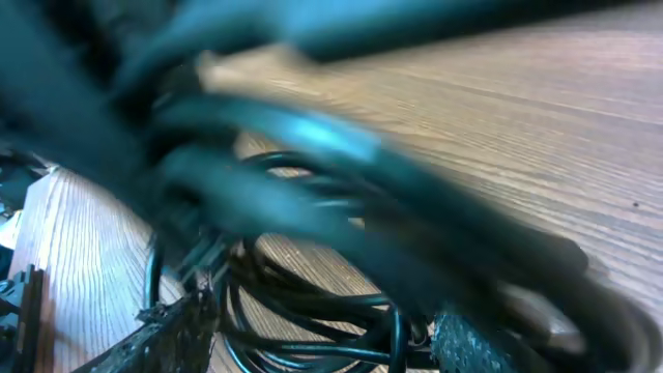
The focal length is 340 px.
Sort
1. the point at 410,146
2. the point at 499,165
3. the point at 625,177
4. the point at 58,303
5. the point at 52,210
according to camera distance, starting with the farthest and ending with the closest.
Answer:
the point at 52,210, the point at 58,303, the point at 410,146, the point at 499,165, the point at 625,177

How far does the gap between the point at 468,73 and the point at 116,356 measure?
0.484 meters

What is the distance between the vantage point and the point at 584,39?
1.343 feet

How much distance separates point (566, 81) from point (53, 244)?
745 mm

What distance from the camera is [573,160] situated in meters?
0.295

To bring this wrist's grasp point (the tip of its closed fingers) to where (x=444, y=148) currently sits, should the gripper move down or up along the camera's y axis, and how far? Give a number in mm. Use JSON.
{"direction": "up", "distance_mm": 74}

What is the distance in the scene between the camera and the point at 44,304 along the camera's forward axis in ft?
1.386

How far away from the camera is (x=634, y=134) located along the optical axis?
292mm

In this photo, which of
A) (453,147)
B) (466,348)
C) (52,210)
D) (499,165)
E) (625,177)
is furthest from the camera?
(52,210)

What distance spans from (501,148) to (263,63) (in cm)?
58.6

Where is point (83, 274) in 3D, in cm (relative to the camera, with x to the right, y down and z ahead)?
(-32.4, 11.8, 44.0)

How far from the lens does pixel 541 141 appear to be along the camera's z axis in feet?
1.060

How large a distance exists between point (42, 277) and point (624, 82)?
74.9 centimetres

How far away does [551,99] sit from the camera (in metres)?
0.357

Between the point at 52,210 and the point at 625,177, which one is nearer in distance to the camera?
the point at 625,177

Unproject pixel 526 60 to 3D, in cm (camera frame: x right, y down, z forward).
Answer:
(24.9, -15.6, 42.1)

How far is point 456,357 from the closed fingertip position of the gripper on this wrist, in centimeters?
3.5

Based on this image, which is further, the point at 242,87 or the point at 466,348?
the point at 242,87

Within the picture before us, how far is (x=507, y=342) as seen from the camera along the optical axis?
0.212 feet

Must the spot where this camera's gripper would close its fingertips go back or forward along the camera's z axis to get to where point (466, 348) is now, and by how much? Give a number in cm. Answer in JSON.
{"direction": "back", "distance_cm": 1.8}

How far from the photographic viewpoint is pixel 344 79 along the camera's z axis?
56.4 centimetres

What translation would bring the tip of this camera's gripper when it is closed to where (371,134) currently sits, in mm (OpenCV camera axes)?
(54, -99, 333)

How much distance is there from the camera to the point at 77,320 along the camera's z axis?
381 millimetres

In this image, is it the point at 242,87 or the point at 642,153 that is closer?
the point at 642,153

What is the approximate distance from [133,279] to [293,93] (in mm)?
377

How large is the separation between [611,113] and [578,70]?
84 millimetres

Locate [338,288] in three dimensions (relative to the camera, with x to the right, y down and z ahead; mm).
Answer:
(8, 89, 289)
